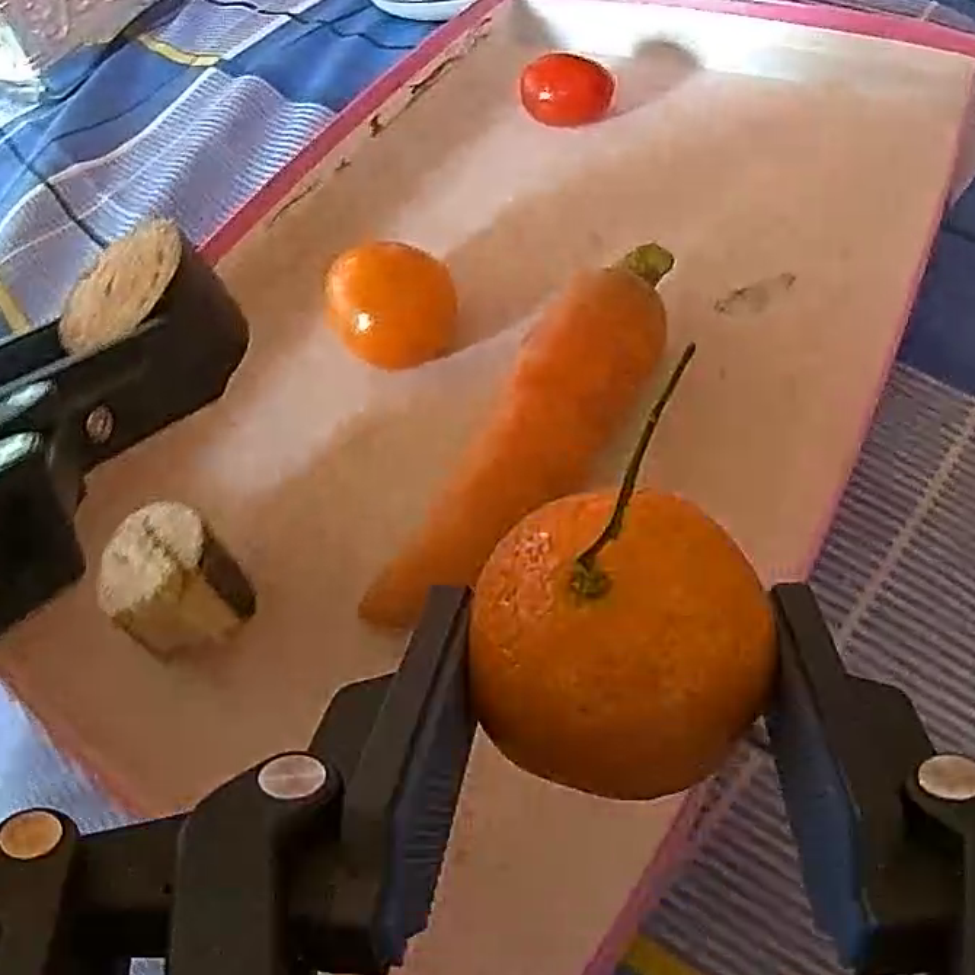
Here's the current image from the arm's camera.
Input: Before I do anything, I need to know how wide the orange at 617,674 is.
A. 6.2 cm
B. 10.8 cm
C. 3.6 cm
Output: C
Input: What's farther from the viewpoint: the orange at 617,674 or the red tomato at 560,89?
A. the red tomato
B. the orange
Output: A
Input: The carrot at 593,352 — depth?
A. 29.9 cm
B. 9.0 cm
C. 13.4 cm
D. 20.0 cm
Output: D
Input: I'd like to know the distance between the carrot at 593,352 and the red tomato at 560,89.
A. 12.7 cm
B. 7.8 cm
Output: A
